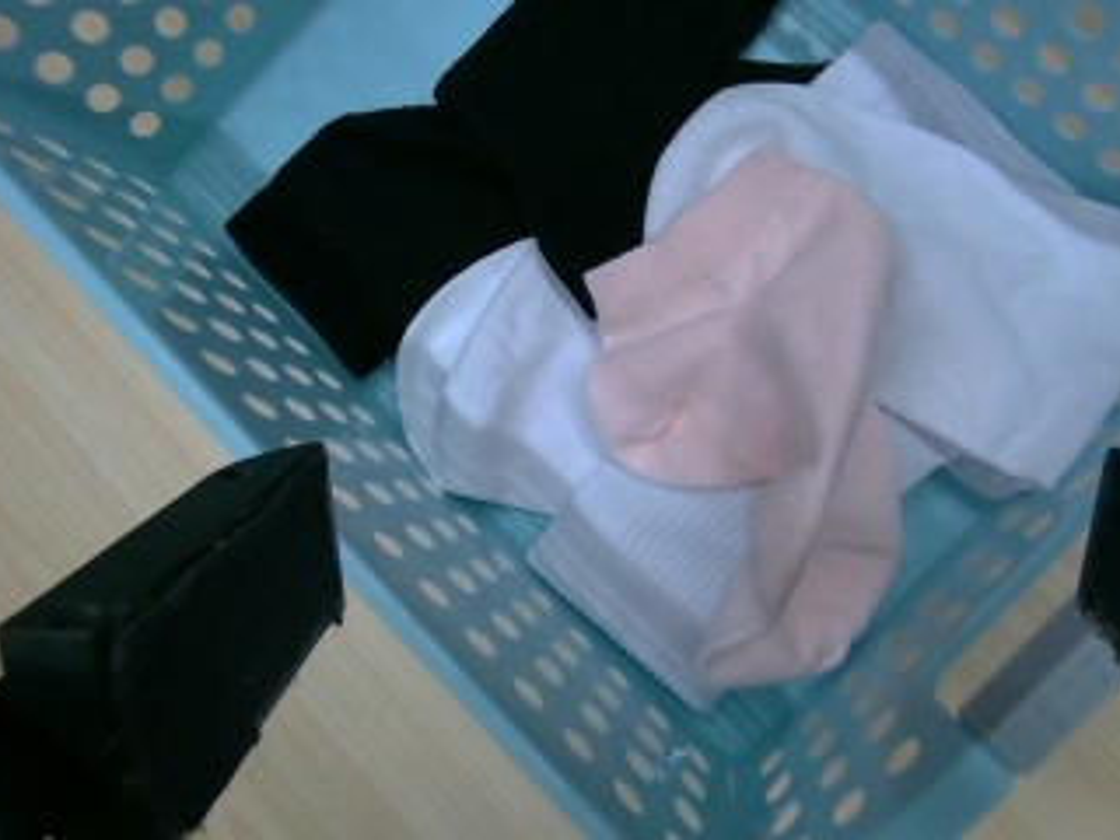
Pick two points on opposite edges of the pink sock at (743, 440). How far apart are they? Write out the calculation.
Physical size: about 13.5 cm
Edges: (739, 166), (747, 684)
Size in pixels = sqrt((747 - 739)^2 + (684 - 166)^2) = 518 px
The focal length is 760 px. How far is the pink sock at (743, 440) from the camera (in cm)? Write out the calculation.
Depth = focal length * physical size / size in pixels = 760 * 13.5 / 518 = 19.8 cm
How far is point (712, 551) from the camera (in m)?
0.22
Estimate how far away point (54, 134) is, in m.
0.21
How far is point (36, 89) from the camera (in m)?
0.21
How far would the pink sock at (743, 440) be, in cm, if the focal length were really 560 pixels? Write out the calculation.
Depth = focal length * physical size / size in pixels = 560 * 13.5 / 518 = 14.6 cm
